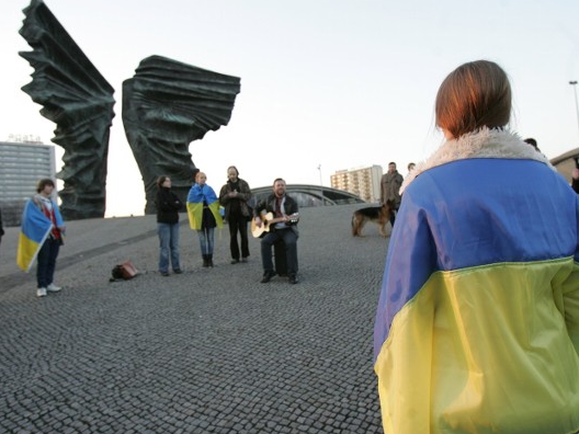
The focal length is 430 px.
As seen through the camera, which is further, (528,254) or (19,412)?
(19,412)

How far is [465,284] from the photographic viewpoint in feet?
3.33

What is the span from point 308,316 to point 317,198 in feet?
88.5

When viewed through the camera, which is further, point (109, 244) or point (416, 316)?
point (109, 244)

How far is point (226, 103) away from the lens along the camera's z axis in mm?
19500

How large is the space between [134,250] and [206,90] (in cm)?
1090

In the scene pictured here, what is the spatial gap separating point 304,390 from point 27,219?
205 inches

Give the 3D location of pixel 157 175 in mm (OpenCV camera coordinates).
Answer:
(-5612, -1745, 18328)

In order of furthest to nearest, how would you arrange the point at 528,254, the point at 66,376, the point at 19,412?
the point at 66,376, the point at 19,412, the point at 528,254

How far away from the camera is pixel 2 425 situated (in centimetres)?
258

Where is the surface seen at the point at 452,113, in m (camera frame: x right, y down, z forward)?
(0.45, -0.28, 1.18)

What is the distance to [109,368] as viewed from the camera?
10.9 feet

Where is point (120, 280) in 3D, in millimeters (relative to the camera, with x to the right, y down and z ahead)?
(-2730, 1018, 6957)

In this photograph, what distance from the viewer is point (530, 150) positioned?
1.12m

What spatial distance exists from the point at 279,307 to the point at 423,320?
3.83 metres

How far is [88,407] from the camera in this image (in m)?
2.75

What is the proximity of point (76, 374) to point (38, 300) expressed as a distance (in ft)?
10.2

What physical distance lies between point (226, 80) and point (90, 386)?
18.0 m

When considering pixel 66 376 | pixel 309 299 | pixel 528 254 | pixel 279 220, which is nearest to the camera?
pixel 528 254

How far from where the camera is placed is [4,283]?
7.39 meters

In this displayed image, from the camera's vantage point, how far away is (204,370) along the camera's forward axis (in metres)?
3.18

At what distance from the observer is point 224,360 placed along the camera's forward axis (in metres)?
3.37

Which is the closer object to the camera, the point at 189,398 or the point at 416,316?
the point at 416,316
